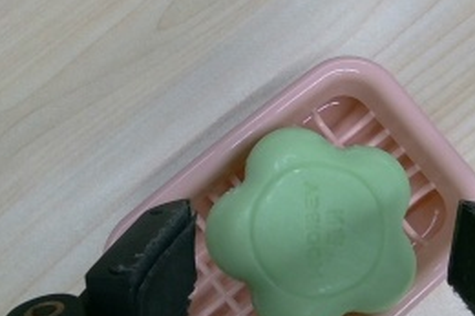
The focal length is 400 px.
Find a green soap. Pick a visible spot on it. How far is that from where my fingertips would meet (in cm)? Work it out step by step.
Where the fingertips would meet: pixel (324, 223), depth ~ 11.2 cm
Green soap: pixel (309, 232), depth ~ 11.3 cm
Ahead = object depth - fingertip depth = 11.3 - 11.2 = 0.1 cm
Right of the fingertips ~ -0.4 cm
Down from the fingertips ~ 0.3 cm
Straight-line distance = sqrt(ahead**2 + right**2 + down**2) = sqrt(0.1**2 + (-0.4)**2 + 0.3**2) = 0.5 cm
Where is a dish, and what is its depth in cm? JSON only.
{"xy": [450, 168], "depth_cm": 13.9}
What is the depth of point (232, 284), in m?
0.147
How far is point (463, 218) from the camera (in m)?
0.093
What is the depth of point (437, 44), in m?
0.175
